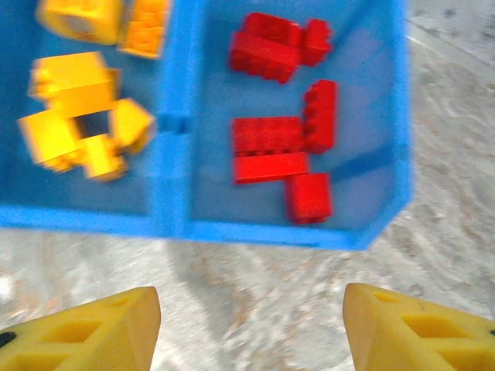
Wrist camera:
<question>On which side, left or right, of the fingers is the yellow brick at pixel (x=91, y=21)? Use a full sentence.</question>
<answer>With respect to the fingers, the yellow brick at pixel (x=91, y=21) is located on the left.</answer>
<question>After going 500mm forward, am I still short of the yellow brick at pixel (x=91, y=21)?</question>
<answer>no</answer>
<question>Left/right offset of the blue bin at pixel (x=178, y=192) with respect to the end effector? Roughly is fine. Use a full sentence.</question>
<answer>The lateral shift required before the jaws line up with the blue bin is 42mm left.</answer>
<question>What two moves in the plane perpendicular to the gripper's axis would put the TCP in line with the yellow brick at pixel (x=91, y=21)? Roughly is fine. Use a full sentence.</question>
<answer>The sideways and vertical offset from the gripper's axis to the yellow brick at pixel (x=91, y=21) is 132mm left and 90mm up.</answer>
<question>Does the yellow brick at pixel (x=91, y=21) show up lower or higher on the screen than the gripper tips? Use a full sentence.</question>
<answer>The yellow brick at pixel (x=91, y=21) is higher in the picture.</answer>
